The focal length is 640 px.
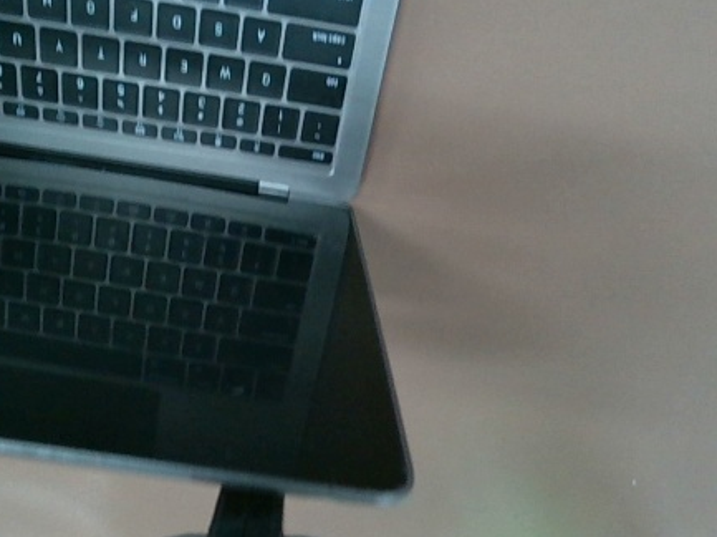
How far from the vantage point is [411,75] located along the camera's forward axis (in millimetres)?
307

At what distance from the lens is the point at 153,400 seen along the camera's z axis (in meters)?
0.155

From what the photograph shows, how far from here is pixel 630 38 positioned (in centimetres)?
30.7

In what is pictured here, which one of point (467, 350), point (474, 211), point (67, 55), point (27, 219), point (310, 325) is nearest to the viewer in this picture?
point (310, 325)

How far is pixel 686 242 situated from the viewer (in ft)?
1.185

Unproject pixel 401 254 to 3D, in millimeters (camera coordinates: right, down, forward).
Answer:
(23, -8, 352)

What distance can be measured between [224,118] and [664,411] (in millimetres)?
325

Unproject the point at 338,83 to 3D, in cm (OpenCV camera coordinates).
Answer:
(-1.0, -8.6, 29.9)

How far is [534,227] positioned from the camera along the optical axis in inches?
13.80

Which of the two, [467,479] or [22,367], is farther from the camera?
[467,479]

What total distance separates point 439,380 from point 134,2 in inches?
10.45

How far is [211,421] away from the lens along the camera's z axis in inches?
5.98

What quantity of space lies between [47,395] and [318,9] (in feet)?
0.675

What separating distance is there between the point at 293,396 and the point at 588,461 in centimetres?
33.0

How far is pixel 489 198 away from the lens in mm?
340

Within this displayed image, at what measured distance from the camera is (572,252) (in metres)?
0.359

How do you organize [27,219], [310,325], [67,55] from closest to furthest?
[310,325], [27,219], [67,55]

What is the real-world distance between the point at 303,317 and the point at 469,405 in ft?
0.737

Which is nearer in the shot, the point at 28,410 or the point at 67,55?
the point at 28,410

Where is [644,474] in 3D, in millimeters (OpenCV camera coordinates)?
(191, 139, 445)

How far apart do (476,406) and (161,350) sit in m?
0.271

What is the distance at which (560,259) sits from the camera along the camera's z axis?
36.1 cm

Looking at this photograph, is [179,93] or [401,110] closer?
[179,93]
